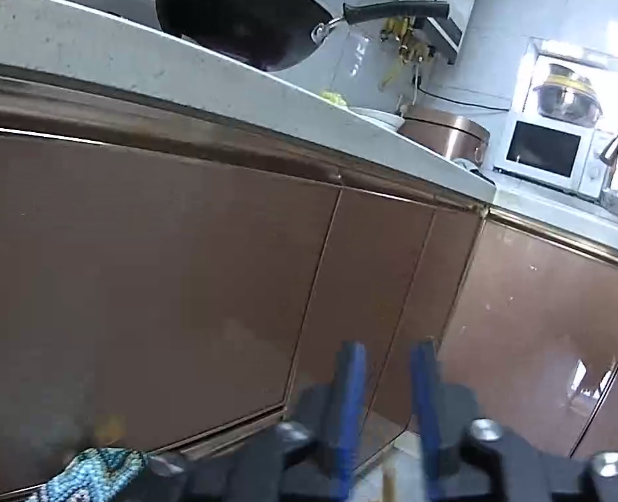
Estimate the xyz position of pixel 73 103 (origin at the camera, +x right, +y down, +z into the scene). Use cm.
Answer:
(-15.6, -9.1, 22.1)

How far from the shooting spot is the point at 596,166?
1139 mm

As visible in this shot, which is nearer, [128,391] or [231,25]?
[128,391]

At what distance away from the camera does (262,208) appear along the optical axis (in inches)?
15.31

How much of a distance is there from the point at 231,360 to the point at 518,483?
15.77 inches

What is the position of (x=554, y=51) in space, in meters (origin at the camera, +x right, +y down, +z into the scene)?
(0.931, -0.800, 1.259)

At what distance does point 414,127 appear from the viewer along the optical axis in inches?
52.12

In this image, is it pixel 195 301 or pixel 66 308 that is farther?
pixel 195 301

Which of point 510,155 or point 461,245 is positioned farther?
point 510,155

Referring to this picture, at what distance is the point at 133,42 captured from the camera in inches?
9.00

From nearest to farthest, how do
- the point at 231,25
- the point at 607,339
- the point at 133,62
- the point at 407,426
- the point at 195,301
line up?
1. the point at 133,62
2. the point at 195,301
3. the point at 231,25
4. the point at 607,339
5. the point at 407,426

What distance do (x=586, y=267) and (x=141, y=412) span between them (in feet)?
2.968

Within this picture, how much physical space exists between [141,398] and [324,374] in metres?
0.317

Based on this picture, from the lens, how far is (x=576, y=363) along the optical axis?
78.8 cm

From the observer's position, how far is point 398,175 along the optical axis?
21.79 inches

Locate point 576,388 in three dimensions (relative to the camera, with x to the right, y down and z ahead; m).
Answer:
(0.622, 0.338, 0.786)

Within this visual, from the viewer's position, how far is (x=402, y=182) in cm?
57.4

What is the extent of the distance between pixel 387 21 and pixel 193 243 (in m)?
1.260

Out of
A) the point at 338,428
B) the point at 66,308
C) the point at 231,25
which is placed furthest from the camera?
the point at 231,25

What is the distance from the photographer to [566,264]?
2.650 ft

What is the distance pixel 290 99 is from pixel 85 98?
0.185 m

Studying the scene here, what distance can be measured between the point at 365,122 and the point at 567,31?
141.3 centimetres

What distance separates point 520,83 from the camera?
135.5 cm
